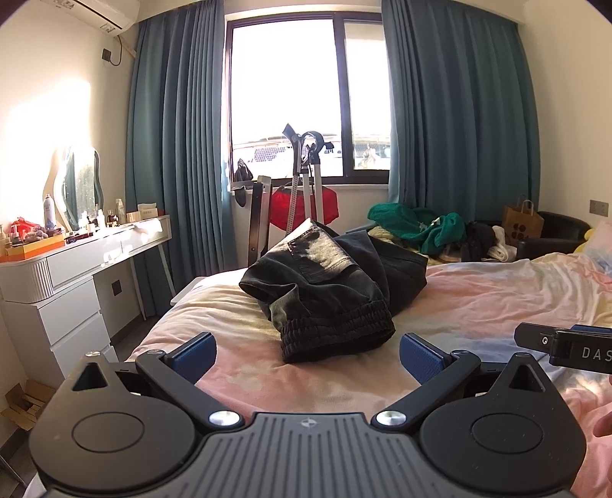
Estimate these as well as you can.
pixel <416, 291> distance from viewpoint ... 59.9 centimetres.
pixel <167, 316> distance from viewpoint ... 57.8 centimetres.
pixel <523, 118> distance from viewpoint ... 148.8 centimetres.
